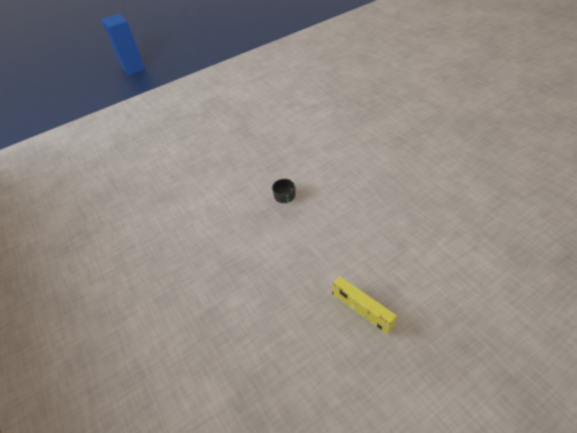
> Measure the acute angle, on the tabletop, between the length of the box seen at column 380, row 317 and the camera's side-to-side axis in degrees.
43
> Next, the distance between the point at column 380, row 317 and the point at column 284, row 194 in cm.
24.7
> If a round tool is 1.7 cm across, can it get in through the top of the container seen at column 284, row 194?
yes
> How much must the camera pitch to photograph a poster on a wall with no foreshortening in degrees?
49
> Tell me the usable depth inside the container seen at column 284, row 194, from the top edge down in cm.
1.4
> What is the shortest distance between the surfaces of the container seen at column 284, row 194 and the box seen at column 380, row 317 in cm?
16.2
